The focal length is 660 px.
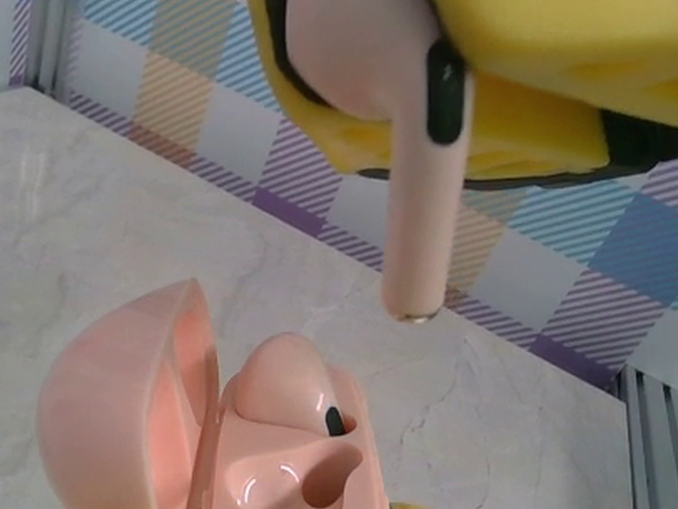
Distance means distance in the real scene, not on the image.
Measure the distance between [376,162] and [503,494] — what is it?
16.95 inches

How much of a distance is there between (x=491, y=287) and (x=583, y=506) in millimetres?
276

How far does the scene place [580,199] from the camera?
25.70 inches

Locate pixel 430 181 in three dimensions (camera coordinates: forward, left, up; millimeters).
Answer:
(54, -7, 6)

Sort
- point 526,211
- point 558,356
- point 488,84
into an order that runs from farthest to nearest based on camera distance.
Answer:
point 558,356 → point 526,211 → point 488,84

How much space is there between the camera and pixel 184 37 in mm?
724

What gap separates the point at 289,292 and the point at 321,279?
0.158 ft

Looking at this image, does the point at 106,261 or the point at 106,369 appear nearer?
the point at 106,369

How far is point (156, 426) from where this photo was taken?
62mm

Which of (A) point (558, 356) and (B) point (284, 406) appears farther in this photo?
(A) point (558, 356)

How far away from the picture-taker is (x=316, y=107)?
64mm

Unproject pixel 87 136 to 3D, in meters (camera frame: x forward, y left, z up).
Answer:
(0.675, 0.262, 0.123)

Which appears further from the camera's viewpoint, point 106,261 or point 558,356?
point 558,356

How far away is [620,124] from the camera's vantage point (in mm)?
103

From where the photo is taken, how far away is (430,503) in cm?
42.5

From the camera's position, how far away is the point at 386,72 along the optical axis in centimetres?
5.4

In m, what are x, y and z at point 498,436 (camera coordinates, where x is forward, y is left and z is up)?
(0.515, -0.125, -0.143)

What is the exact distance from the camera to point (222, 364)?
460 millimetres

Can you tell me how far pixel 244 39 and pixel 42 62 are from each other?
0.253 meters

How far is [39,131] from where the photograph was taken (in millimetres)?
646

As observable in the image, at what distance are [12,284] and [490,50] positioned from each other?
1.534ft

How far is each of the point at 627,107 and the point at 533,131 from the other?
0.060 ft

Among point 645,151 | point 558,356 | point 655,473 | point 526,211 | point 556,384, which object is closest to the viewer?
point 645,151
